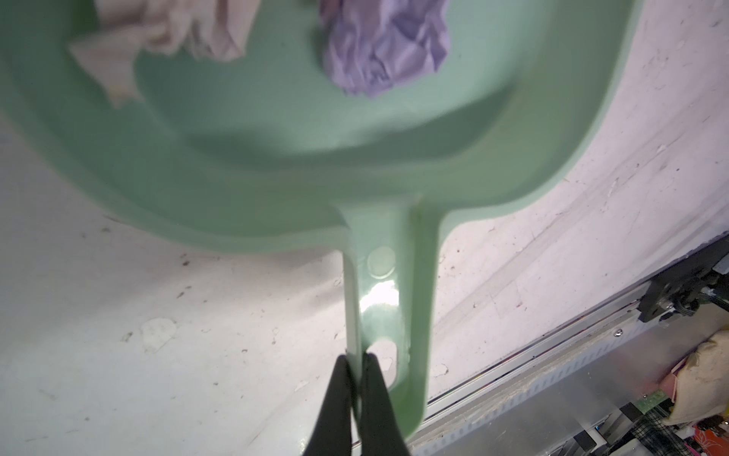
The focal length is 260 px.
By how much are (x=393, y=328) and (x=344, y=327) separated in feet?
0.171

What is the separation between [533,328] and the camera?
212 mm

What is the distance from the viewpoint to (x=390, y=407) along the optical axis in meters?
0.070

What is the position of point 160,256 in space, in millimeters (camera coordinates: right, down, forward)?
(-67, 10, 87)

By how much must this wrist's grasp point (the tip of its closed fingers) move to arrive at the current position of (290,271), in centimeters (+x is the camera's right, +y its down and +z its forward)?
(-2.7, -3.3, 1.3)

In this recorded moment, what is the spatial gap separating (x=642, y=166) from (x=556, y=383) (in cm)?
27.4

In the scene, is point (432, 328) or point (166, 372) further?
point (166, 372)

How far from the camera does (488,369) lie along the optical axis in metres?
0.237

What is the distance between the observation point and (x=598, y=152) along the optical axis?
13.2 cm

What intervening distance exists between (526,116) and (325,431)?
108 mm

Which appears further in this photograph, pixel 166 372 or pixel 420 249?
pixel 166 372

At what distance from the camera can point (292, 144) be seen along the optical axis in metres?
0.077

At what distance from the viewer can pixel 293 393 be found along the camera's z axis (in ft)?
0.491

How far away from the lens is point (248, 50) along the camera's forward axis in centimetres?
6.3

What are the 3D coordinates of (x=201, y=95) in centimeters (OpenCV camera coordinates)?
(-4.0, -3.0, 6.5)

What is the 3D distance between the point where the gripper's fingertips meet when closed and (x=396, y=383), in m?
0.015

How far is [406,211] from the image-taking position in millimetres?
77

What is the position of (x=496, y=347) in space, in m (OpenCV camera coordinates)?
(0.111, 0.092, 0.206)

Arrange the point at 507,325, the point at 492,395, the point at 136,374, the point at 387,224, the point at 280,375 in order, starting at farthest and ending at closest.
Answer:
the point at 492,395 > the point at 507,325 > the point at 280,375 > the point at 136,374 > the point at 387,224

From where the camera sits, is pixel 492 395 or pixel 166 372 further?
pixel 492 395

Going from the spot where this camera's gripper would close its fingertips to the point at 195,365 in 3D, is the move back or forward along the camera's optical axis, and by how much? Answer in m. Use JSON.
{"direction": "forward", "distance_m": 0.021}

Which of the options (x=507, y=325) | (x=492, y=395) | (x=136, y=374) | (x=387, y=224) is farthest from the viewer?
(x=492, y=395)

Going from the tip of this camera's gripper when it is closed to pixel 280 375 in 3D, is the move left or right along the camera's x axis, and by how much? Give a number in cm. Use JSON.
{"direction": "left", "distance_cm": 4.1}

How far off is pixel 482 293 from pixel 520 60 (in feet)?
0.396

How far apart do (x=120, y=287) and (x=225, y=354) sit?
0.050 metres

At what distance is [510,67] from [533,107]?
1.5 cm

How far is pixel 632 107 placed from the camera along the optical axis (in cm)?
12.3
